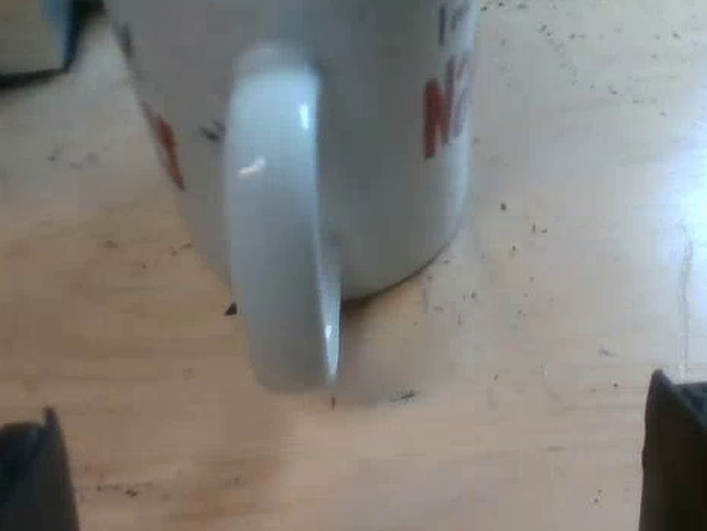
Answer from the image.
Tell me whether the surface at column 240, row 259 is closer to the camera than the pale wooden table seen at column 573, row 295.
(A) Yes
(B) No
A
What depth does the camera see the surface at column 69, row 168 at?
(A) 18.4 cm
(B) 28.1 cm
B
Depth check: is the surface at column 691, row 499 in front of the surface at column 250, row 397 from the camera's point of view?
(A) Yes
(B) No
A
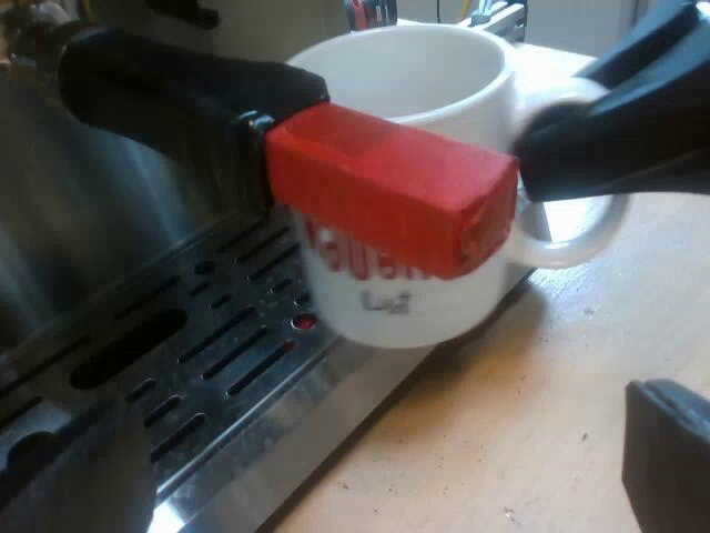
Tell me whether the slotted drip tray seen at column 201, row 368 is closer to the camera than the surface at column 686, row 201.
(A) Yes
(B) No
A
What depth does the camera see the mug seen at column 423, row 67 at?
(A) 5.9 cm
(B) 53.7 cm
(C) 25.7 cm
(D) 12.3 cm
C
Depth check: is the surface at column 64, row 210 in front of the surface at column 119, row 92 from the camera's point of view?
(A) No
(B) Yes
A
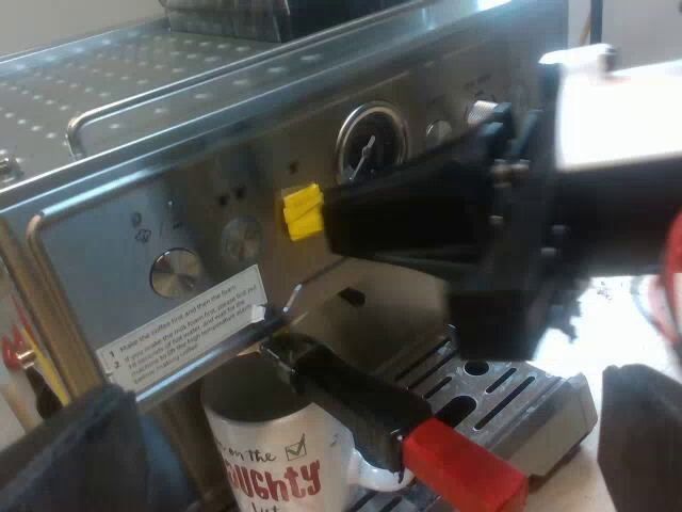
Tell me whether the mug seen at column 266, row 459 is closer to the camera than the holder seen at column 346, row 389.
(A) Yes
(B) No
B
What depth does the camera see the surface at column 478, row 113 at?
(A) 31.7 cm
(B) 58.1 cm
A
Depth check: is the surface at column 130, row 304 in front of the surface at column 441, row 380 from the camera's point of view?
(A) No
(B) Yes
B
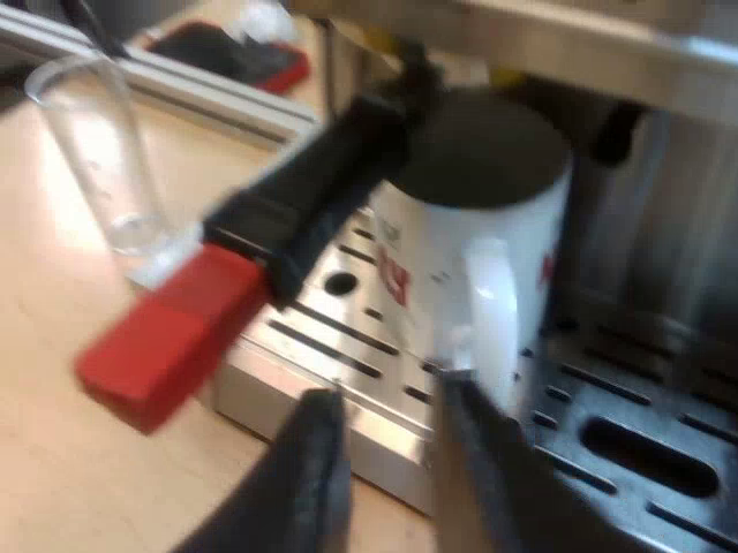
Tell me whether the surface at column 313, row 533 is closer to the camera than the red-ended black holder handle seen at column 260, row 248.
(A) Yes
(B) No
A
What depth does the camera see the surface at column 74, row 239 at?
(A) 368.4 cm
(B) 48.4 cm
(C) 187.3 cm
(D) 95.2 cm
B
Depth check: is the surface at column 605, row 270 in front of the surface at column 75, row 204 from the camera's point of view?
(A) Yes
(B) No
A
